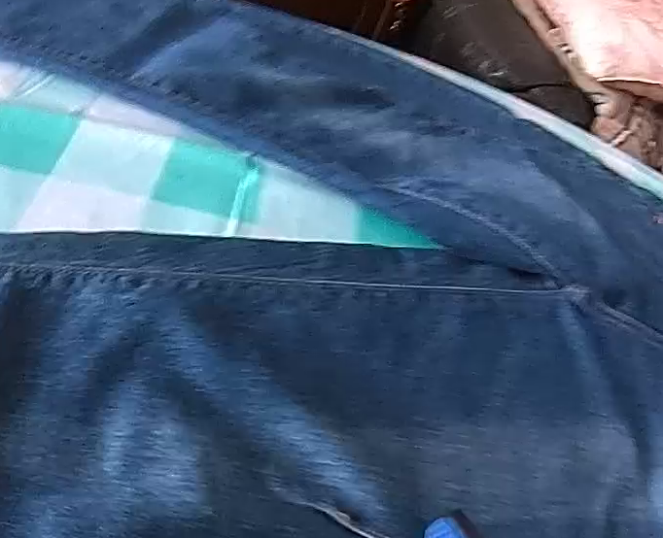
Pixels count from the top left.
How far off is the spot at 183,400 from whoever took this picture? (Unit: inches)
Its depth is about 9.1 inches.
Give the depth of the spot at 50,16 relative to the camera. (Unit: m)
I'd estimate 0.380 meters.
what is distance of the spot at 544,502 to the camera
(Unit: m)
It's roughly 0.263 meters from the lens.
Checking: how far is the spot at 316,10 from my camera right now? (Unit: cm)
106.6 centimeters or so.
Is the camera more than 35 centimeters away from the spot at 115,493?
nope
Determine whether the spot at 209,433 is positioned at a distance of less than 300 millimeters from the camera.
yep
